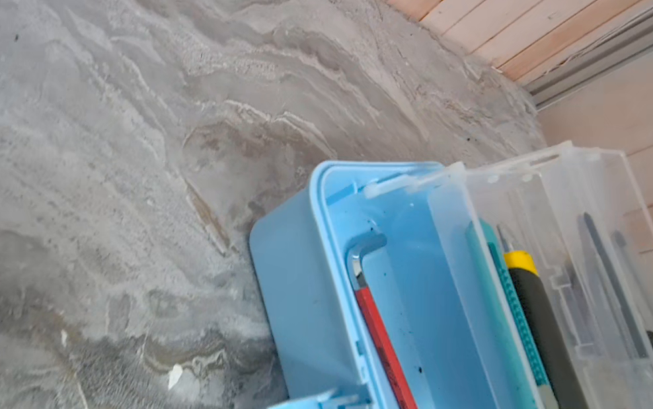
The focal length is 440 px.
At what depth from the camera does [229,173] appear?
29.9 centimetres

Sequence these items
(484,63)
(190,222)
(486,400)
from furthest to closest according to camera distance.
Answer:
(484,63) > (486,400) > (190,222)

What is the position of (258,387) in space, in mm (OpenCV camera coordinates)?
(-40, 103, 257)

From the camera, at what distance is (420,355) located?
0.361 metres

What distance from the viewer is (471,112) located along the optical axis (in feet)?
2.010

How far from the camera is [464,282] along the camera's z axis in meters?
0.303

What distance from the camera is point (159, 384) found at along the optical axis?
21.3cm

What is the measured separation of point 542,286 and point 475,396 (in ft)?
0.289

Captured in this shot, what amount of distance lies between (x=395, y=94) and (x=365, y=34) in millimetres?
65

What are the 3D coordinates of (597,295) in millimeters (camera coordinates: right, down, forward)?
(177, 61, 356)

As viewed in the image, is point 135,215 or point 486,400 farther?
point 486,400

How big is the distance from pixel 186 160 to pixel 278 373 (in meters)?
0.139

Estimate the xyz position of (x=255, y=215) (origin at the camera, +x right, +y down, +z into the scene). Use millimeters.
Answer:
(-50, 8, 303)

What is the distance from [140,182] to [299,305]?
0.114 m

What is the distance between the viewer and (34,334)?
177 mm

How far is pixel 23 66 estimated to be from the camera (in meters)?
0.219

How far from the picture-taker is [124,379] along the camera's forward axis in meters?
0.200

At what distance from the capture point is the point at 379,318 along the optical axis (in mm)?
341

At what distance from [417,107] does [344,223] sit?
20.7 centimetres

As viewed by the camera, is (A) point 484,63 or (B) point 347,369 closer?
(B) point 347,369

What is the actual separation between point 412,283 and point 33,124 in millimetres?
281

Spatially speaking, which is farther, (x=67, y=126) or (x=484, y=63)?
(x=484, y=63)

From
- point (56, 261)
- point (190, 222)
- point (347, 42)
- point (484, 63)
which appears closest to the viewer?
point (56, 261)
